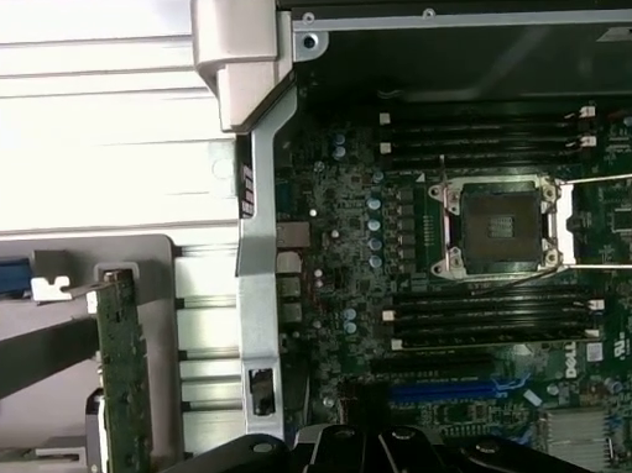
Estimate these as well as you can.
Determine the distance from the surface at (x=564, y=210) to the surface at (x=64, y=156). 36.9 centimetres
Assess if the surface at (x=528, y=47) is at a larger distance from the camera than the surface at (x=546, y=230). no
What is the distance between the camera and the surface at (x=448, y=256)? 34.5 centimetres
